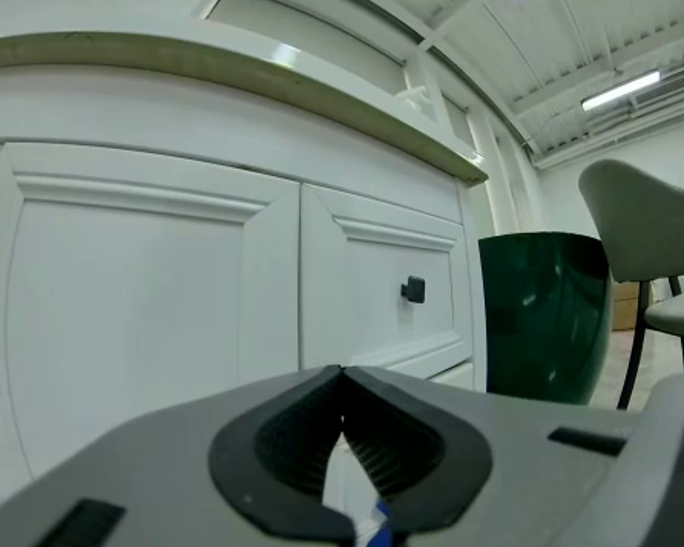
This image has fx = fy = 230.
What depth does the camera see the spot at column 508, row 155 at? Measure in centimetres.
241.8 centimetres from the camera.
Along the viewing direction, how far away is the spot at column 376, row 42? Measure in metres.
Maybe 1.370 metres.
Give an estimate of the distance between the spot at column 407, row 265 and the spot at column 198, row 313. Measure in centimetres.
Close to 23.0 centimetres.
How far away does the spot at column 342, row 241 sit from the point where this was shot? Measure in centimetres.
The spot at column 342, row 241 sits about 22.7 centimetres away.
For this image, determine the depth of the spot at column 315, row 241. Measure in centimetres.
21.1 centimetres, roughly.
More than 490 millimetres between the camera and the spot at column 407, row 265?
No.
